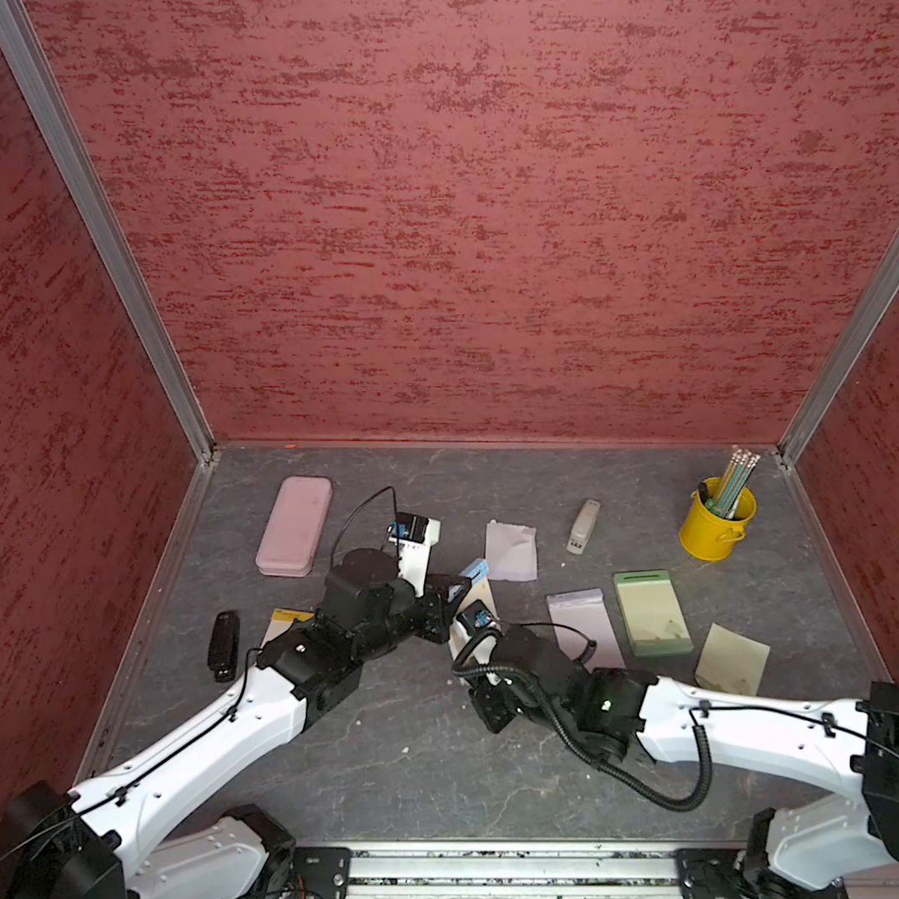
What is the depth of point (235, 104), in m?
0.790
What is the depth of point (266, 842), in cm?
65.1
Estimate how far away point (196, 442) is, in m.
1.236
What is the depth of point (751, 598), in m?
1.025
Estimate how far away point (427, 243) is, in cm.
93.3
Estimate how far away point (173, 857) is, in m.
0.538
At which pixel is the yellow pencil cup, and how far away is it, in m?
(707, 535), 1.018 m
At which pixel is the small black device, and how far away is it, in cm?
(227, 629), 94.1 cm
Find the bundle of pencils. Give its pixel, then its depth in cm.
(740, 464), 97.9 cm
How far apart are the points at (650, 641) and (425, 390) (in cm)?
59.9
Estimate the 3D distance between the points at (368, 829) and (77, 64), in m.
1.034
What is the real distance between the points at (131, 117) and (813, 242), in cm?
98.7
